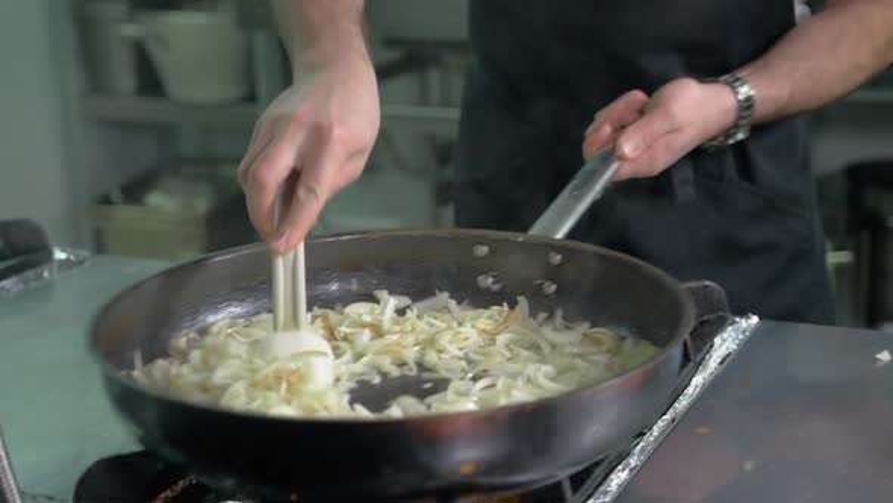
**Along the viewing direction, how far away is point (209, 314)?**
Approx. 1.37 metres.

**Please report the distance between the lens and point (557, 220).**
Approx. 1.40 metres.

**distance camera the wristwatch located at (743, 111)**
Approx. 1.63 metres.

